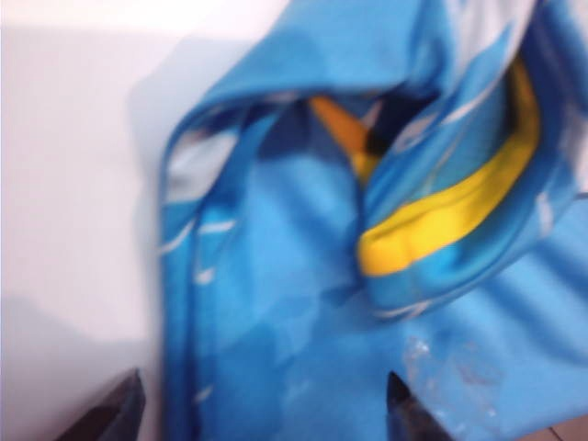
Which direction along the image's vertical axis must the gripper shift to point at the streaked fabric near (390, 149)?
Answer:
Up.
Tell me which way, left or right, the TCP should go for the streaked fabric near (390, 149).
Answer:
Right.
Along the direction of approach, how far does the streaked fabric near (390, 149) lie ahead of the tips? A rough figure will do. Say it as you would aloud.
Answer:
Four centimetres.
